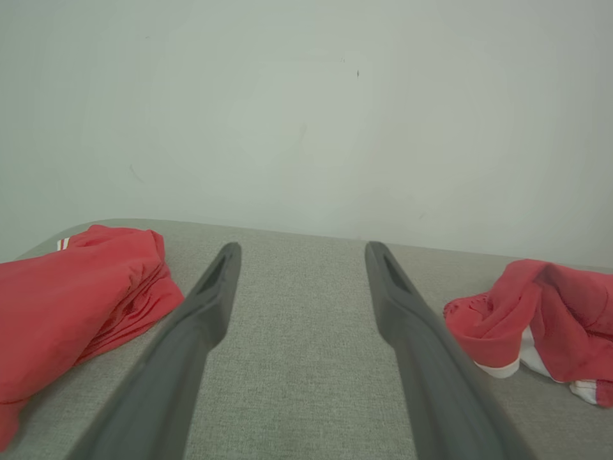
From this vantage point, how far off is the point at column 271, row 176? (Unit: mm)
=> 589 mm
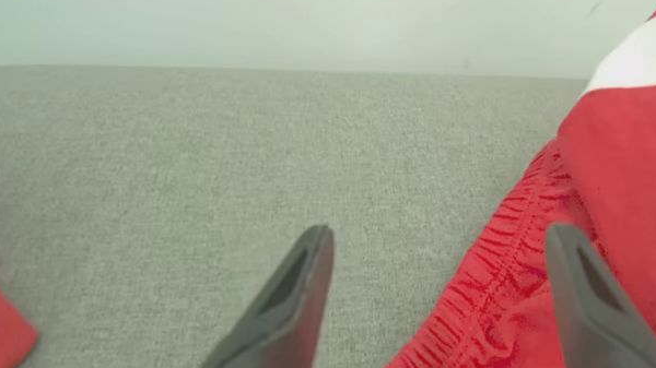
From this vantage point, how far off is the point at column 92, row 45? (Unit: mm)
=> 489 mm
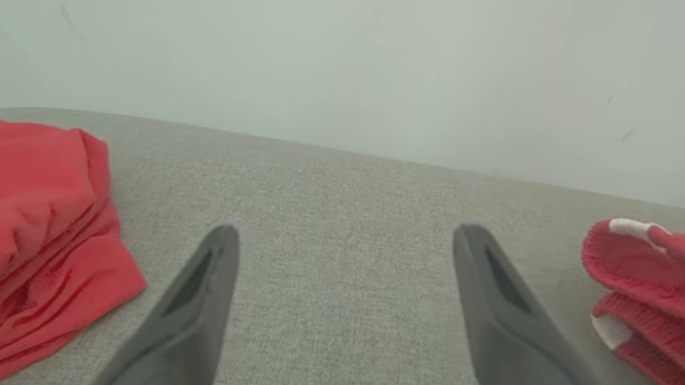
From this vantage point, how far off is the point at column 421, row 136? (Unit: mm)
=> 555 mm
